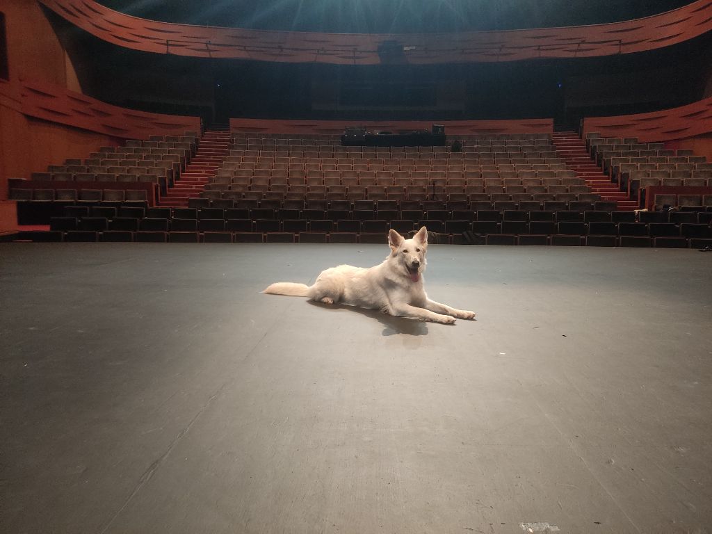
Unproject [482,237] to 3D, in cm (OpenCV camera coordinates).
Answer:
(214, -50, 744)

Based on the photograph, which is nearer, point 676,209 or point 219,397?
point 219,397

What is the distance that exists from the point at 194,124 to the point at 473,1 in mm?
10128

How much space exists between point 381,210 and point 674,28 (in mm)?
10568

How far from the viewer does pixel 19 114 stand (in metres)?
9.24

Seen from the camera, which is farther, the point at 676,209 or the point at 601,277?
the point at 676,209

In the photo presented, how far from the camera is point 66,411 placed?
1.32m

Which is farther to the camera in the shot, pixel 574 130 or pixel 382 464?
pixel 574 130

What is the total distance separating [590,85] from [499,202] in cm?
1021

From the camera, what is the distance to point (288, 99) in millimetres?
15898

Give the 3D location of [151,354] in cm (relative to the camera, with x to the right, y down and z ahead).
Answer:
(-88, 37, 188)

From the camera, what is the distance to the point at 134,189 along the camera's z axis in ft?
27.7

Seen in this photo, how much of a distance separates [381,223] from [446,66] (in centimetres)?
935

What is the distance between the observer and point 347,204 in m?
8.02

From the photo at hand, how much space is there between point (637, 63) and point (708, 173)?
265 inches

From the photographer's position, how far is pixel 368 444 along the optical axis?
1.15 meters

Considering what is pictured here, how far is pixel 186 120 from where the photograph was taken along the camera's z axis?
13406 mm

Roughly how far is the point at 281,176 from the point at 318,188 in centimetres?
118

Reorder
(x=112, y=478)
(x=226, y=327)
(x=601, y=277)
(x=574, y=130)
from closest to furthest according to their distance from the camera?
(x=112, y=478)
(x=226, y=327)
(x=601, y=277)
(x=574, y=130)

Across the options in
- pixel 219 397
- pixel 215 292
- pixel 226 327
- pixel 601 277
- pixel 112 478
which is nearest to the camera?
pixel 112 478

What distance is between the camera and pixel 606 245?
7.05m

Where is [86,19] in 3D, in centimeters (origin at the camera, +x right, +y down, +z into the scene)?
(-687, -630, 1118)

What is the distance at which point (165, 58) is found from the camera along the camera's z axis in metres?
13.4
